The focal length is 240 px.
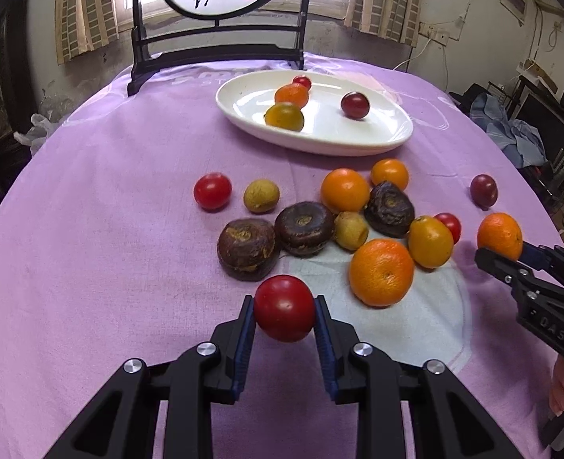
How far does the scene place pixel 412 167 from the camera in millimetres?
258

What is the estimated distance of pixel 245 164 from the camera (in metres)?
0.228

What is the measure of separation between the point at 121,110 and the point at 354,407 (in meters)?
0.465

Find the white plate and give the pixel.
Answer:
(366,141)

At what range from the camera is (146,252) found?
0.160m

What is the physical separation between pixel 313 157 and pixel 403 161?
0.385ft

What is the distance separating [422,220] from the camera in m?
0.164

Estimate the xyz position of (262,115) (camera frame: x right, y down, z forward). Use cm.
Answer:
(-2.5, -14.5, 28.6)

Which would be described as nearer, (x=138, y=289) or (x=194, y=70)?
(x=138, y=289)

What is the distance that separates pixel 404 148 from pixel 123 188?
0.334 meters

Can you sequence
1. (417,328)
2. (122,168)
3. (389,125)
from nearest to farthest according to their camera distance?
1. (417,328)
2. (122,168)
3. (389,125)

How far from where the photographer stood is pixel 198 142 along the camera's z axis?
24.8cm

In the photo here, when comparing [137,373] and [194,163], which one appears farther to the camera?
[194,163]

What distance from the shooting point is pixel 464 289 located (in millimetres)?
161

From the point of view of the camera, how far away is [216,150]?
24.0 centimetres

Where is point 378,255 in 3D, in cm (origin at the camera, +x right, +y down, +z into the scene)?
(5.8, 1.5, 13.8)

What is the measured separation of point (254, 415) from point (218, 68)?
1.820ft

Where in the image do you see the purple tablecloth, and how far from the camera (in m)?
[89, 260], 0.150 m

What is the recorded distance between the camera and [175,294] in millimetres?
144
